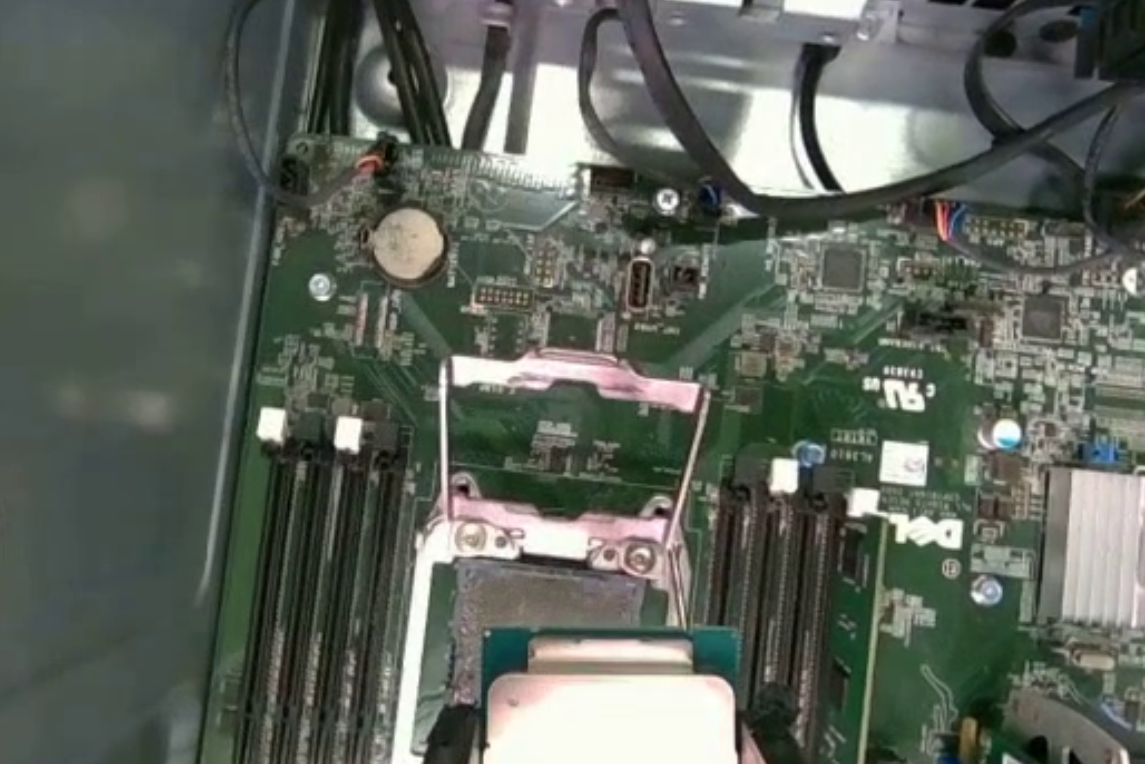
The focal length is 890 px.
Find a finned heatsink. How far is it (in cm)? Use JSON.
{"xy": [1134, 544], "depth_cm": 23.5}
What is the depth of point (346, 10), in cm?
27.2
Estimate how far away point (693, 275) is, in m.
0.25
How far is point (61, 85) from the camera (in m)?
0.14
